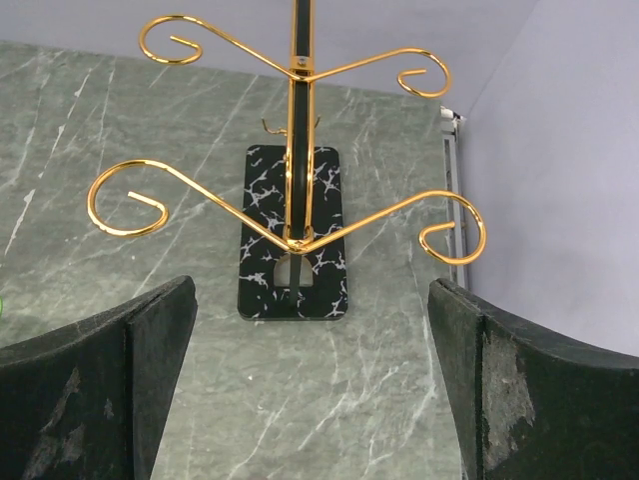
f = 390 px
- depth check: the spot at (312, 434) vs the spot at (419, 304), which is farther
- The farther one is the spot at (419, 304).
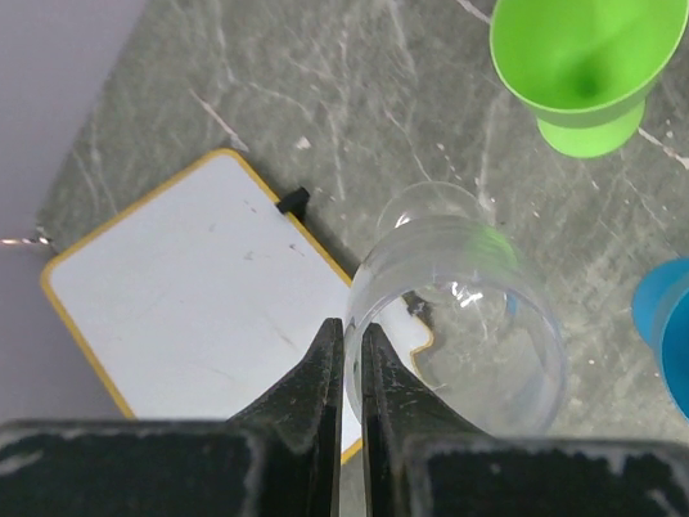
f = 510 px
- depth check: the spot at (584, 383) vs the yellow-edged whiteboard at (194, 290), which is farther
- The farther one is the yellow-edged whiteboard at (194, 290).
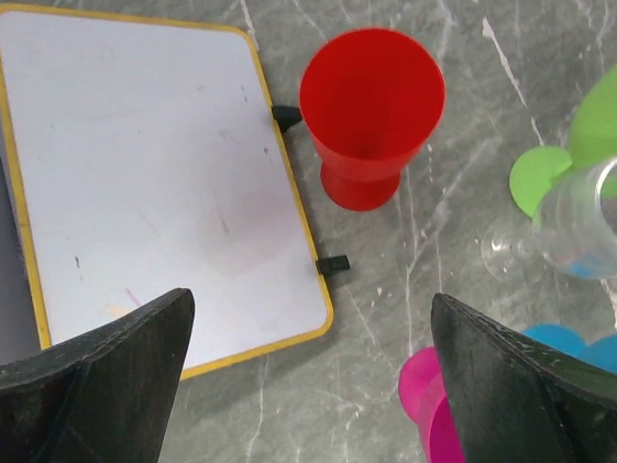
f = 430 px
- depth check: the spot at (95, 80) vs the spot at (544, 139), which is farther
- The farther one is the spot at (544, 139).
